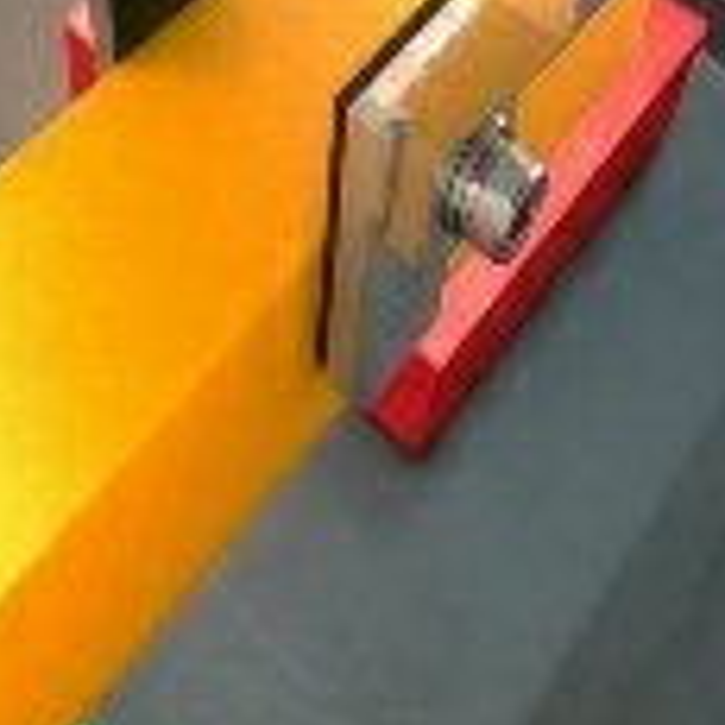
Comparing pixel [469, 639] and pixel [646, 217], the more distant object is pixel [646, 217].
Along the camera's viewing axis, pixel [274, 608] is 41 centimetres out.
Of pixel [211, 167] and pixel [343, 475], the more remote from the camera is pixel [343, 475].
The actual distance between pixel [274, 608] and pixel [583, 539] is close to 14 centimetres.
